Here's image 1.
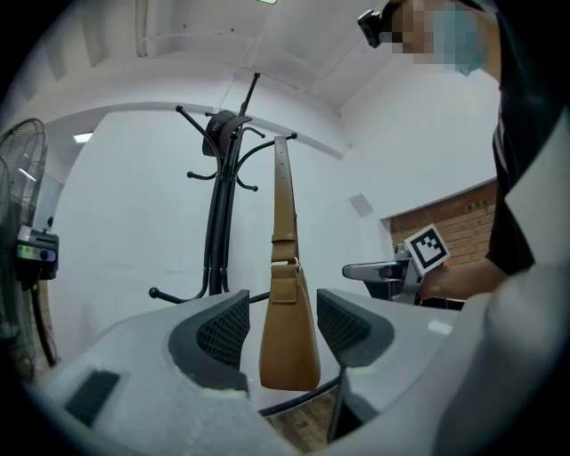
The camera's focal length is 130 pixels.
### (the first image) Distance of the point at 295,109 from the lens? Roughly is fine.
113 cm.

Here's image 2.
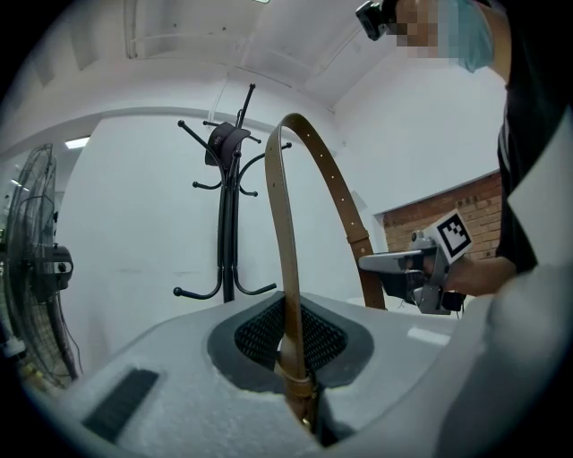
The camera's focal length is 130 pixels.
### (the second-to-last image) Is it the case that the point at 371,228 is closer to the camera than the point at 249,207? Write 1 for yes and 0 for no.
0

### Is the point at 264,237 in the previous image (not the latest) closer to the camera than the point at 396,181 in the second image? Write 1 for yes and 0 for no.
1

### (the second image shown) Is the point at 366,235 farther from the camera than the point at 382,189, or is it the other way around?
The point at 382,189.

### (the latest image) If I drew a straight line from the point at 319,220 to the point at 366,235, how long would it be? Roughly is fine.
83 cm.

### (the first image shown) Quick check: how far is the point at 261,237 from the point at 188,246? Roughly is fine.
38 cm.

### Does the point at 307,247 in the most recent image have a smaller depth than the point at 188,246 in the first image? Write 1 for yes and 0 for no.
0

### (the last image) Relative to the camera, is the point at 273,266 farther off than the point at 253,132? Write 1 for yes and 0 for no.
0

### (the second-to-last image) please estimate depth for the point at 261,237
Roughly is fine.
73 cm.

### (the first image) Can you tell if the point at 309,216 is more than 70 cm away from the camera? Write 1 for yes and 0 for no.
1

